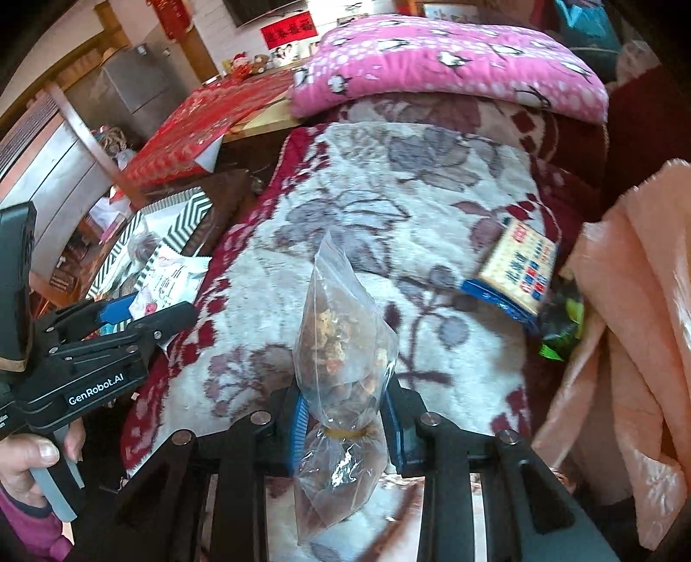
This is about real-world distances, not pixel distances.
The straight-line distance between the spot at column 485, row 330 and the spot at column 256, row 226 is 26.6 centimeters.
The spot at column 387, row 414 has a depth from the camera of 8.9 centimeters.
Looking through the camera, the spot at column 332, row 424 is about 10.1 centimeters away.
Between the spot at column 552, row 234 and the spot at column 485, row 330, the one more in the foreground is the spot at column 485, row 330.
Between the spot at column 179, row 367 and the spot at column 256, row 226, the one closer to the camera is the spot at column 179, row 367.
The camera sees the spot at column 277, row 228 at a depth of 27.5 centimeters.
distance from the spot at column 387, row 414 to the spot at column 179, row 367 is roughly 24.1 centimeters
